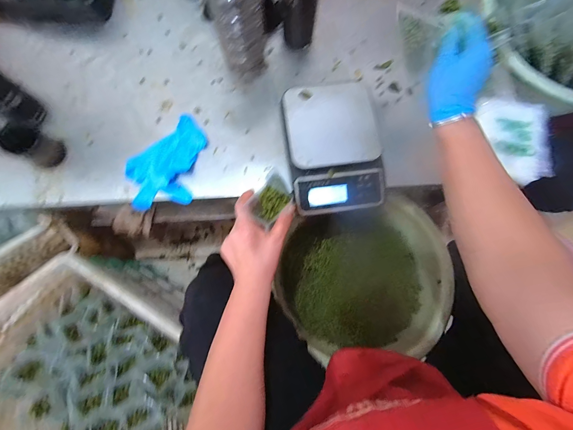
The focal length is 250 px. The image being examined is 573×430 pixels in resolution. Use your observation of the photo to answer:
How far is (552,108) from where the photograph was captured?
497 mm

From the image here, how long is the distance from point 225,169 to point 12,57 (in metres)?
0.475

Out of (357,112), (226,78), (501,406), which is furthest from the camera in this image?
(226,78)

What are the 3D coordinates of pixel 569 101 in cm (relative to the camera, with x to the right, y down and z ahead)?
(54.8, -21.9, 48.6)

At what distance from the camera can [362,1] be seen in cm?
55.2

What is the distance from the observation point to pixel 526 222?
0.953 ft

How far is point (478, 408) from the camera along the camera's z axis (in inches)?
9.77

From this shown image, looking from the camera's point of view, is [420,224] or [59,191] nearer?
[59,191]

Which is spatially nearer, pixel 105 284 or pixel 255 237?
pixel 255 237

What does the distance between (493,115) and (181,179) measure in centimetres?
57.3

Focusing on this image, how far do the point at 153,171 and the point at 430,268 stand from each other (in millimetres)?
580

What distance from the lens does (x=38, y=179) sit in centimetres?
42.0

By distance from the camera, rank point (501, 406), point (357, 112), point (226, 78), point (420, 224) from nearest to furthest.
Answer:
point (501, 406), point (357, 112), point (226, 78), point (420, 224)

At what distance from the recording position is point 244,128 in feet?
1.500

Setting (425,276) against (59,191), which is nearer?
(59,191)

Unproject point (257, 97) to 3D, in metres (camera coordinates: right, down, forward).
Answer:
(-0.055, -0.219, 0.469)

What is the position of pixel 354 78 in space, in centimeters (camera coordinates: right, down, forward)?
(13.1, -26.1, 48.0)

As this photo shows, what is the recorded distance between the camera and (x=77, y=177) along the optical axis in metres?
0.423

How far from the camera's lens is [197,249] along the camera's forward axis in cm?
84.4

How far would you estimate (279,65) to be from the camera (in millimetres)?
484

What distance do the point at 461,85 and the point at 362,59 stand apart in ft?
0.802

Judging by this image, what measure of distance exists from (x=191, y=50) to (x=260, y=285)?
1.550ft

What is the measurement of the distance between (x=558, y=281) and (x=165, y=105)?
0.607m
